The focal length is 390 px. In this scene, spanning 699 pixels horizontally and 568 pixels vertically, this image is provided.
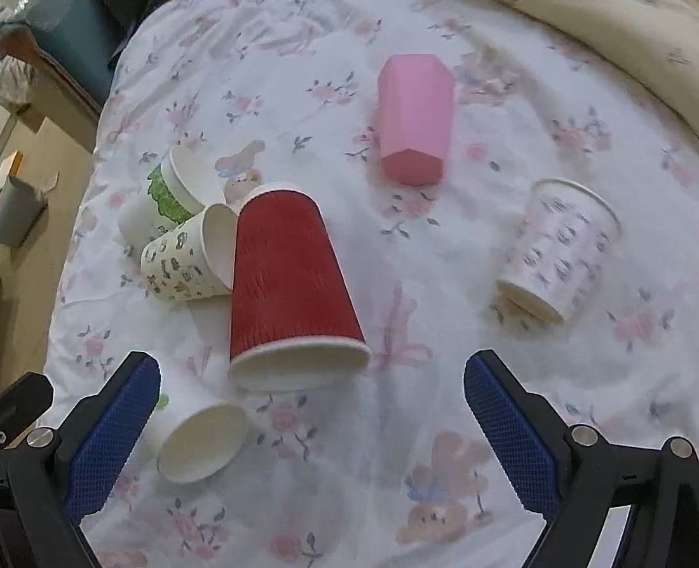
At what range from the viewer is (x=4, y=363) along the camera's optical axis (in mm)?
1019

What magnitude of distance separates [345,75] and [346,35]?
0.238ft

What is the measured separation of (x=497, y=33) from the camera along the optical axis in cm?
32.1

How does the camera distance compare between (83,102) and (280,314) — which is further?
(83,102)

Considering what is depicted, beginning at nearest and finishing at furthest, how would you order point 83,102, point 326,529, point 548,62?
point 326,529 → point 548,62 → point 83,102

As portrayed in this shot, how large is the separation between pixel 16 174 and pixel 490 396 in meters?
2.286

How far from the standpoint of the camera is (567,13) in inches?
10.48

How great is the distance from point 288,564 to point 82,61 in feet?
2.117

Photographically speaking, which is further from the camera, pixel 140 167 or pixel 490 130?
pixel 140 167

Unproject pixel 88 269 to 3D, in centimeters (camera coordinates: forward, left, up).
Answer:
(33.1, 26.1, 0.9)

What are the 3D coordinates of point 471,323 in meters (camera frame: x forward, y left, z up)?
(0.255, -0.082, -0.028)

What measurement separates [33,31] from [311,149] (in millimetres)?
433

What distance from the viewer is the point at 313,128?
0.344 metres

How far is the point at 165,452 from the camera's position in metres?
0.205

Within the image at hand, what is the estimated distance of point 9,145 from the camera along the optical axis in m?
1.627

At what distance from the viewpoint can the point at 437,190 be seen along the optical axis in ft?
0.971

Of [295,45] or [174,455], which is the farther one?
[295,45]

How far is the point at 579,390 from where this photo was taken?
220mm

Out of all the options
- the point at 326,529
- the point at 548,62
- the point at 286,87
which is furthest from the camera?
the point at 286,87

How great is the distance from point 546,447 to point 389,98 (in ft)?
0.913

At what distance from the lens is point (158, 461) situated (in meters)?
0.200

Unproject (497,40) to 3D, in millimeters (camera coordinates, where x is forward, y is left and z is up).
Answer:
(317, -156, 237)

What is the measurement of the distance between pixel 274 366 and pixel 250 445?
0.064 meters
